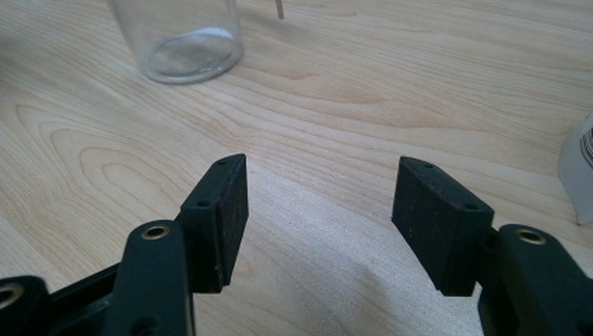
What distance separates point column 132, row 35 from the camera? 7.3 in.
How far is the jar located at column 178, row 35 to the carton located at column 581, row 168? 8.7 in.
Is the camera closer to the jar located at column 178, row 35 than to point column 287, row 172? Answer yes or no. No.
Along the viewing direction, how far away is point column 579, row 100? 7.1 in.
